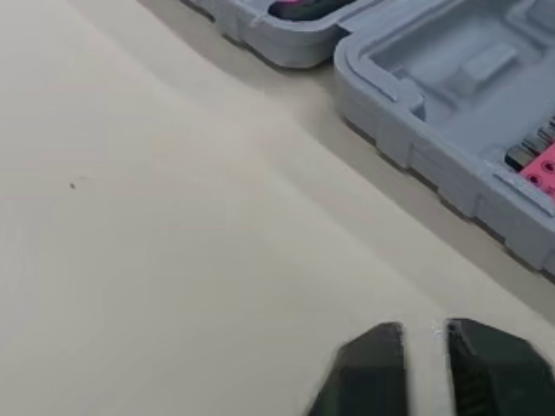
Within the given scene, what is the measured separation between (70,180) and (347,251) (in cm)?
8.1

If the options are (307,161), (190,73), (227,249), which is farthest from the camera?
(190,73)

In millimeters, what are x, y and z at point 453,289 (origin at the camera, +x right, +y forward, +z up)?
(47, 181, -22)

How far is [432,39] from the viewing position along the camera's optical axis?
0.240 m

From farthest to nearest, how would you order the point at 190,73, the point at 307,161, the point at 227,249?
1. the point at 190,73
2. the point at 307,161
3. the point at 227,249

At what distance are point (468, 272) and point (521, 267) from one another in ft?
0.051

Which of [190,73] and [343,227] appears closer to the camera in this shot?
[343,227]

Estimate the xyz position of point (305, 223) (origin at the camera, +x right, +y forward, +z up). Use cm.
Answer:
(0.8, 19.7, -0.5)

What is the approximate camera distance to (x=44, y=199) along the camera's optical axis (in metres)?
0.200

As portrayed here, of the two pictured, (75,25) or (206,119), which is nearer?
(206,119)

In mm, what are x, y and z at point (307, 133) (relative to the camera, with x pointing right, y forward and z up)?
(9, 219, 23)

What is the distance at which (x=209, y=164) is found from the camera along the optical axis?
21.1 centimetres

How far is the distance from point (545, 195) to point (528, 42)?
84 mm

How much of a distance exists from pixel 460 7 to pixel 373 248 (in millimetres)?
109

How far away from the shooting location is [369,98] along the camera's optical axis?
0.683 ft

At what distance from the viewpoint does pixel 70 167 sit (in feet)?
0.683

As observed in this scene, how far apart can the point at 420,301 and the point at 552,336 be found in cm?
3.6

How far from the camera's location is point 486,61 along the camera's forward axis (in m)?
0.233

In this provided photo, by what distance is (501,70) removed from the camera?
0.232 metres

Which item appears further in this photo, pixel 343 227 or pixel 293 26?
pixel 293 26

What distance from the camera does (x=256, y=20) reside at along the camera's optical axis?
23.1 centimetres

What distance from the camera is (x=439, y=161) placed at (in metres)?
0.195

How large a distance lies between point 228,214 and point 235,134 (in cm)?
3.2
